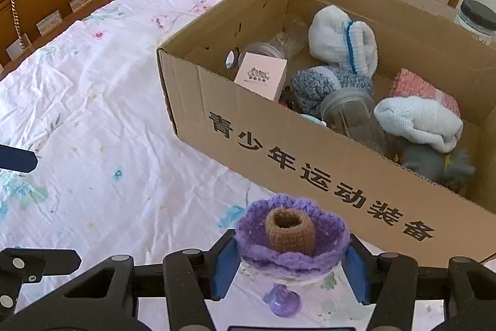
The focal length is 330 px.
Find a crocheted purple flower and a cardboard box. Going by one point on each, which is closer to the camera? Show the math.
Crocheted purple flower: at (330, 227), depth ≈ 12.7 cm
Cardboard box: at (396, 210), depth ≈ 21.1 cm
Comparison: 12.7 < 21.1
Closer: crocheted purple flower
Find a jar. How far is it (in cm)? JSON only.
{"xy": [476, 18], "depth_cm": 40.2}
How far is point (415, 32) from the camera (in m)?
0.32
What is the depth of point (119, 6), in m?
0.43
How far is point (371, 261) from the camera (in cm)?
10.1
